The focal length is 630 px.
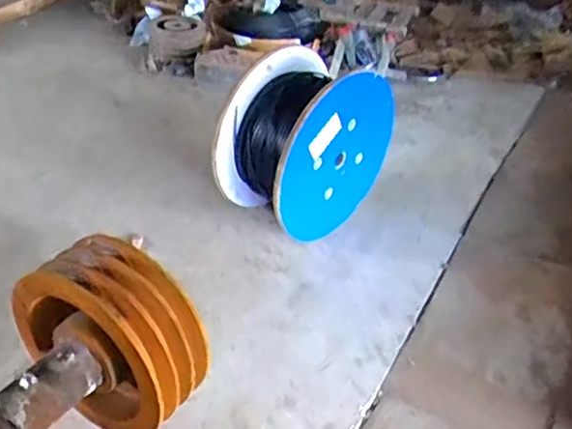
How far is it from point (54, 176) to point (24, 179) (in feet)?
0.26

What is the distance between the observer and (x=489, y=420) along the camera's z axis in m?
1.13

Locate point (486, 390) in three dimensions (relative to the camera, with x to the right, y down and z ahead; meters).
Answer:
(0.368, 0.324, 1.180)

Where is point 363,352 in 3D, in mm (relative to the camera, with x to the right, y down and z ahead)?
(156, 277, 1278)

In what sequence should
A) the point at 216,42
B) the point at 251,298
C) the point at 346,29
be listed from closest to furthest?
1. the point at 251,298
2. the point at 346,29
3. the point at 216,42

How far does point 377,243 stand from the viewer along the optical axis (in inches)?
62.41

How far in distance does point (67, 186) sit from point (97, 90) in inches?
20.51

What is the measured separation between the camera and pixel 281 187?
4.456 ft

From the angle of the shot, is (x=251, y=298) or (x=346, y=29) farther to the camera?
(x=346, y=29)

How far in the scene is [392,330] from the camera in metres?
1.32

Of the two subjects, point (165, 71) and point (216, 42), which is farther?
point (216, 42)

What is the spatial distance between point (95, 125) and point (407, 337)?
110.5cm

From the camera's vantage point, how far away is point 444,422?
3.749 feet

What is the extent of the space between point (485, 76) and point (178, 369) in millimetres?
2072

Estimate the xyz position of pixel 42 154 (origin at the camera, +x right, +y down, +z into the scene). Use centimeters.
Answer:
(-67.0, -16.7, 171.2)

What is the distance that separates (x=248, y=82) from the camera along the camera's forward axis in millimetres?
1391

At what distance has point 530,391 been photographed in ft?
3.87

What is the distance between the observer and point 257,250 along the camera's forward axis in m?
1.51

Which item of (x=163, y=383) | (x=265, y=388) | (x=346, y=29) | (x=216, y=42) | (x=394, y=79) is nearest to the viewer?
(x=163, y=383)

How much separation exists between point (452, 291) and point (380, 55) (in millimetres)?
1197

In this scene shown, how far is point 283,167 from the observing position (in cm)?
134.2

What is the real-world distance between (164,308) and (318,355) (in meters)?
0.65

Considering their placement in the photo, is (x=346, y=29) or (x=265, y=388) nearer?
(x=265, y=388)
